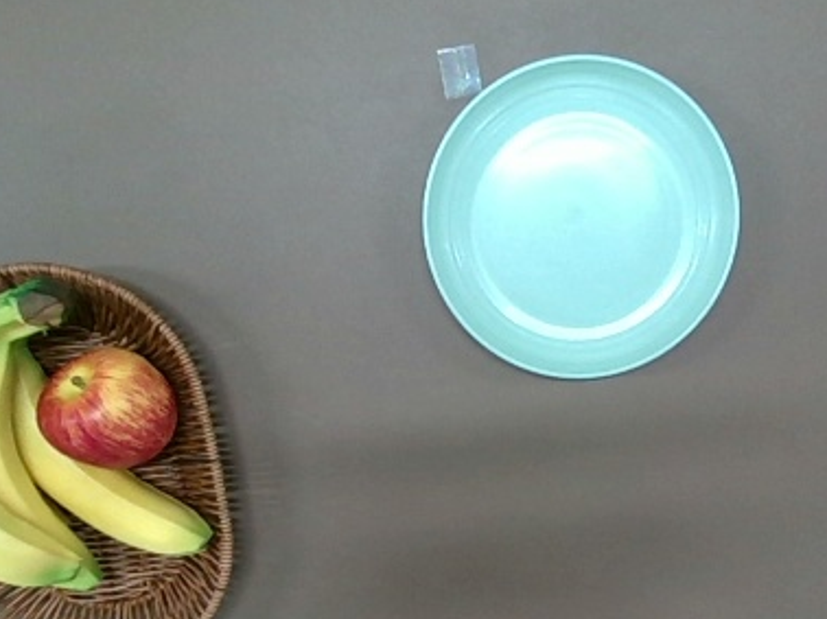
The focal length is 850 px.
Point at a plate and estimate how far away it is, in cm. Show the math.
Position in the image: (580, 208)
Opposite edges: (580, 55), (580, 377)
Apparent size = 377 − 55 = 322 px
True size ≈ 19.8 cm
Depth = focal length × true size ÷ apparent size = 850 × 19.8 ÷ 322 = 52.3 cm
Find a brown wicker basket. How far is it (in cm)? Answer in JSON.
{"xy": [156, 602], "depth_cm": 59.1}
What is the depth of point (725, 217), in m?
0.535
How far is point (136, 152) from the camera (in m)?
0.538
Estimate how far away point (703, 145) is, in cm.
52.7
